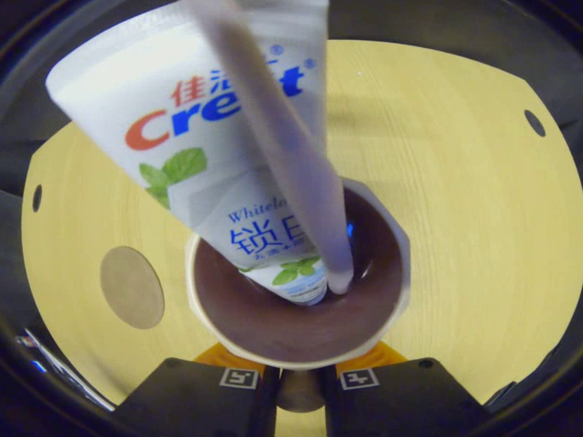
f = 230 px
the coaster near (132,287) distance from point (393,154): 264 millimetres
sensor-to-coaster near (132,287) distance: 160 millimetres
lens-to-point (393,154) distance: 168 millimetres
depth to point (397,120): 174 millimetres
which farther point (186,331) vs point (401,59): point (401,59)
